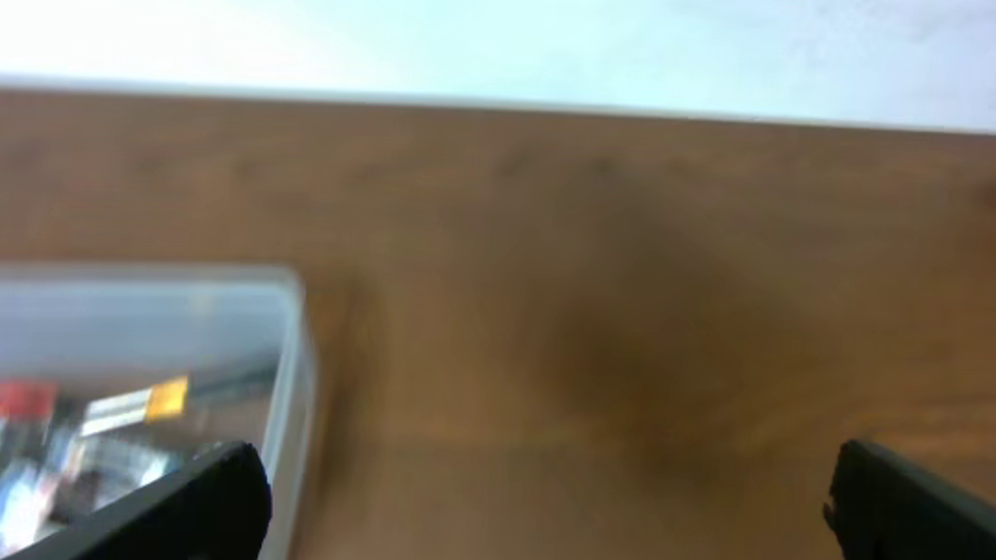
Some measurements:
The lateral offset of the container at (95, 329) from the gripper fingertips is 29 centimetres to the left.
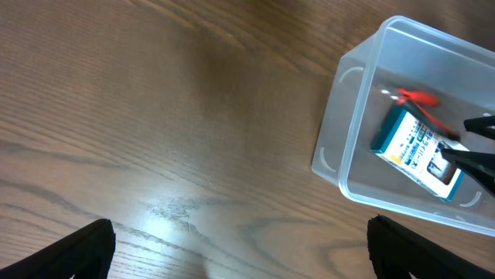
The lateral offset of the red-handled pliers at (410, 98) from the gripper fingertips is 23 centimetres to the right.
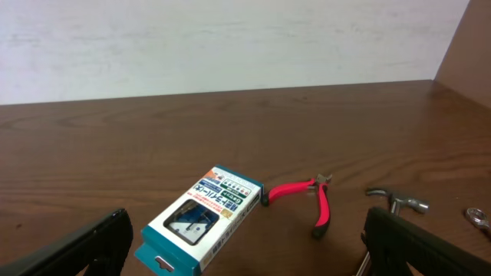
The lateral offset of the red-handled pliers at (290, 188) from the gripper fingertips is 6 centimetres to the right.
